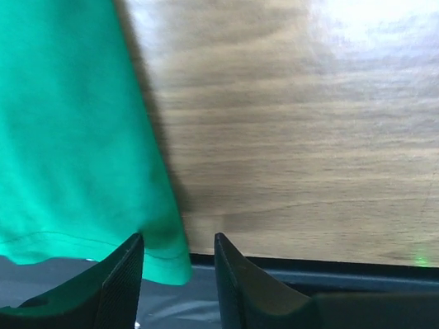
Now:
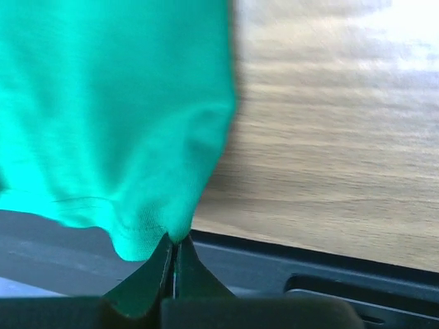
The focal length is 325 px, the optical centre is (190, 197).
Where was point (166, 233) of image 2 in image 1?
moved
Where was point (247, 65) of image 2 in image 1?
[160, 94]
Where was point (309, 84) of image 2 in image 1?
[218, 106]
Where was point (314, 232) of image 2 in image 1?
[259, 240]
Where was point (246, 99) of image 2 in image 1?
[166, 125]
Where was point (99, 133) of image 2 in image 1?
[33, 170]
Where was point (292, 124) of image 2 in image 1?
[213, 143]
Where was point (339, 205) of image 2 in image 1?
[275, 213]
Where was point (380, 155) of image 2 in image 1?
[299, 163]
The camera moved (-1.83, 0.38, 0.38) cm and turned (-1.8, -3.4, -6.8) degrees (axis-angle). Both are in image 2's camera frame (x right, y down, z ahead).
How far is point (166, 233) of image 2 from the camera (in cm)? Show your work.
In image 1: it moved, so can't triangulate
Estimated depth ≈ 14.2 cm
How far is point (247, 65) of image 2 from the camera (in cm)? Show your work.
In image 1: (160, 94)
Lens distortion: small
Without the rotation = (160, 94) rotated by (1.8, 3.4, 6.8) degrees = (192, 81)
Disparity in x = 192 − 247 = -55 px
Pixels from centre = 192 − 190 = 2 px
Depth = (focal length × move right − pixels from centre × move ahead) / disparity = (325 × (-1.83) − 2 × 0.38) / (-55) = (-594.75 − 0.76) / (-55) = -595.51 / (-55) = 10.8 cm
